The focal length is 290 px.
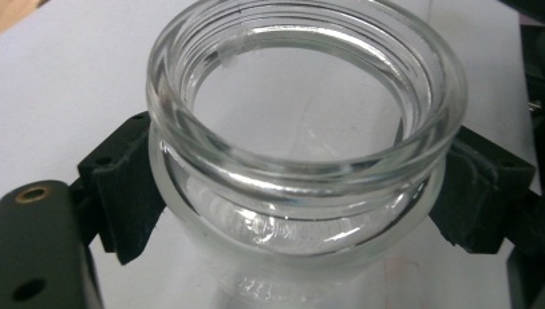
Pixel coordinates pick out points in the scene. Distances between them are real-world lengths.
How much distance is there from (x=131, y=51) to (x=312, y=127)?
190 mm

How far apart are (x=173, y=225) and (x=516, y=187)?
0.183 metres

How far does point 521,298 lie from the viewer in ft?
0.203

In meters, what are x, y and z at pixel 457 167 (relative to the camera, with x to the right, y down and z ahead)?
(0.052, 0.004, 0.082)

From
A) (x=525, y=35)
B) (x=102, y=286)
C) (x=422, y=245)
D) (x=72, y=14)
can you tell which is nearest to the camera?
(x=102, y=286)

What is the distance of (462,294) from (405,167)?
6.62 inches

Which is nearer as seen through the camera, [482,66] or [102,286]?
[102,286]

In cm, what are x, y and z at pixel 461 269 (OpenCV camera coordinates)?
(12.9, 7.9, 19.9)

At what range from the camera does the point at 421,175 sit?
81mm

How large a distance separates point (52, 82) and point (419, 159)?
29.4 cm

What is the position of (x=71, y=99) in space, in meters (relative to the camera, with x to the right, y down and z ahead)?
(-0.169, -0.046, 0.241)

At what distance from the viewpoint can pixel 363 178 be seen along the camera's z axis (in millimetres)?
75

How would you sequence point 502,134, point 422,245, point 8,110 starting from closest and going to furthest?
point 422,245
point 8,110
point 502,134

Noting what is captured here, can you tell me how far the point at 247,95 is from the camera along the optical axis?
255 mm

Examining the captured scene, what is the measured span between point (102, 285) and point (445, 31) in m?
0.419

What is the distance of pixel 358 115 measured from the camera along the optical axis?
0.821ft

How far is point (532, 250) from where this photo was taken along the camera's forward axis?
0.218 ft

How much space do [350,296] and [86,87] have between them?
0.266 meters

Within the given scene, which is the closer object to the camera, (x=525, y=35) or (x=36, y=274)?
(x=36, y=274)

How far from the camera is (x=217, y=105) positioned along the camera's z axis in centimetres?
24.6

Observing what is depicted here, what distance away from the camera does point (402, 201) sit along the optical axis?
82 mm

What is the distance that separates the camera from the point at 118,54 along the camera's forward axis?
274 millimetres
